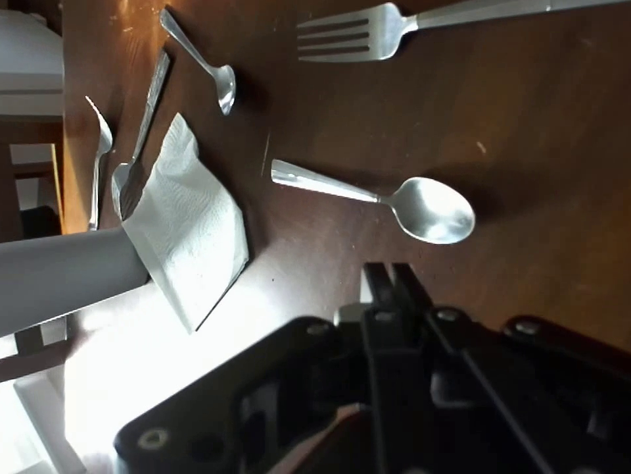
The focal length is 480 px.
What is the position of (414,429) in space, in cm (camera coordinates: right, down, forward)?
(1.6, 3.1, 7.9)

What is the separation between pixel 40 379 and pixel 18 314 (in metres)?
1.431

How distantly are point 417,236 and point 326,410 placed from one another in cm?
16.8

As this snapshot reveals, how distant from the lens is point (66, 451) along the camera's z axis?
1452 millimetres

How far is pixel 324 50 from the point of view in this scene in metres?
0.295

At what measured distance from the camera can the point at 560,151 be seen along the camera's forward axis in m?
0.220

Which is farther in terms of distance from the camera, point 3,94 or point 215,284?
point 3,94

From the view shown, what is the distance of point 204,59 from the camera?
1.219ft

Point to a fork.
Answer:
[455,16]

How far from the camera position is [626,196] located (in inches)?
8.17

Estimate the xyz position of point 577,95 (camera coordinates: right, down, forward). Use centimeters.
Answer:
(11.2, -6.1, 21.1)

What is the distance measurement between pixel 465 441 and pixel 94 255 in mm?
475

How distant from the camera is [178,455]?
0.266 feet

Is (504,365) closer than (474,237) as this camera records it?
Yes

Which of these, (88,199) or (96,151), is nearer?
(96,151)

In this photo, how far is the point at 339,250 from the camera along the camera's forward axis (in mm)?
325

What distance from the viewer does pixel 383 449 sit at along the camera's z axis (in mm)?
74

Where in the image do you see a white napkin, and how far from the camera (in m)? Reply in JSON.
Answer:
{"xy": [198, 223], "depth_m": 0.430}

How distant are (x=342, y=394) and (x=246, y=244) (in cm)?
27.6
